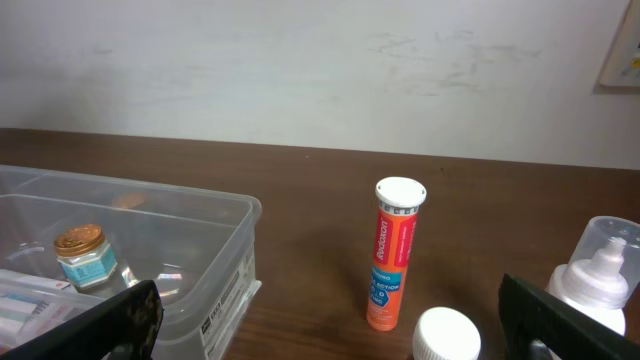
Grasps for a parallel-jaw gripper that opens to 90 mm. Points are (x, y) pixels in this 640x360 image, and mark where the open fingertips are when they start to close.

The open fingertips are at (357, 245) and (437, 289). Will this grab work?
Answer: No

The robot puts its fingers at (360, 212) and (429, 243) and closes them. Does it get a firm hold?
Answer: Yes

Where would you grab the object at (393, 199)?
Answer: [[358, 216], [435, 230]]

